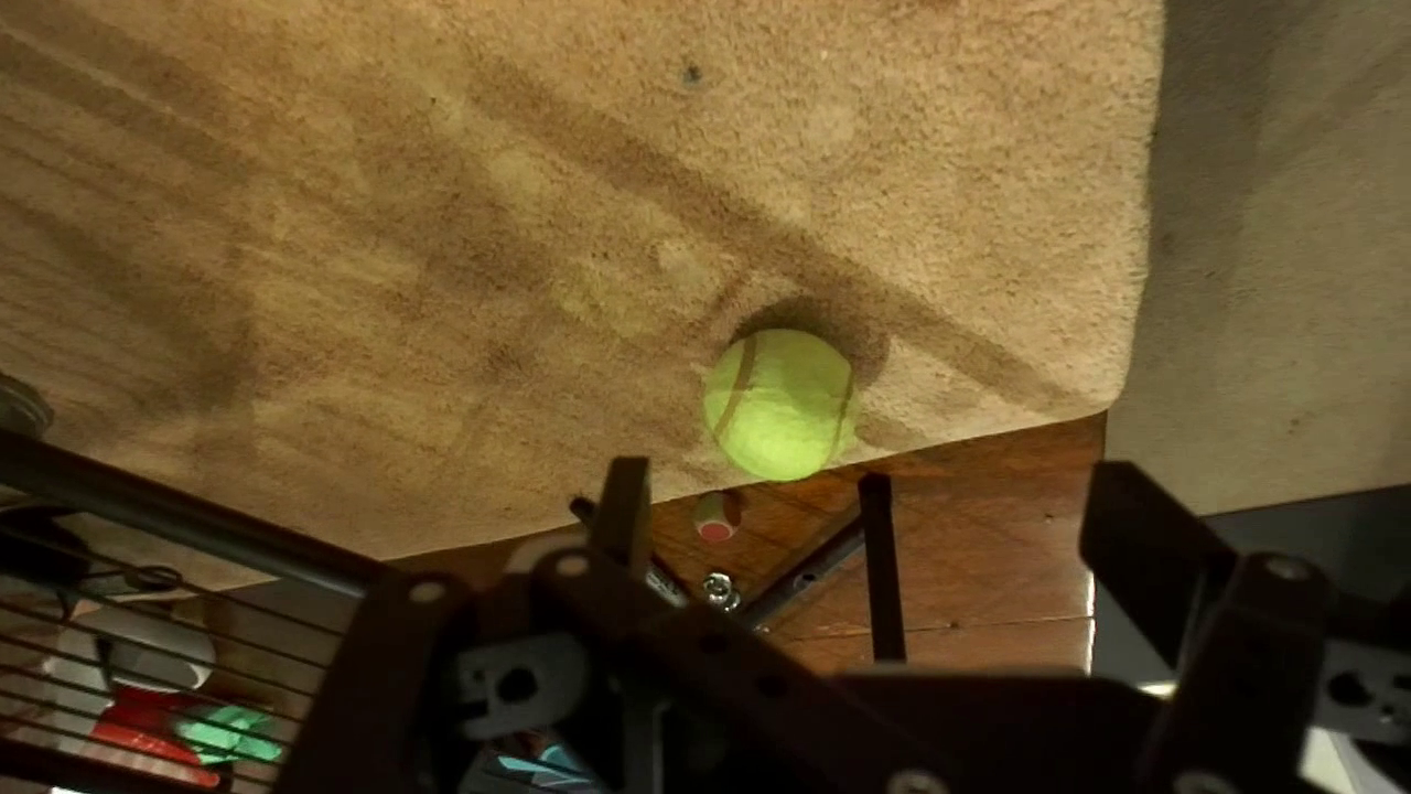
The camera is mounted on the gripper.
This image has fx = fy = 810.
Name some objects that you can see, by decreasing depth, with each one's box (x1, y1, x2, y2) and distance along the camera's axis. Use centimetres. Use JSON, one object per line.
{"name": "green plastic object", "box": [174, 706, 281, 765], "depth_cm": 64.8}
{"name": "black metal bar", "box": [734, 516, 864, 629], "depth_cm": 41.2}
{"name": "black metal bar", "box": [858, 473, 906, 662], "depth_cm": 37.0}
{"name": "yellow tennis ball", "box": [703, 330, 855, 482], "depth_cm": 30.6}
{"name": "black metal bar", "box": [0, 431, 388, 597], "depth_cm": 22.3}

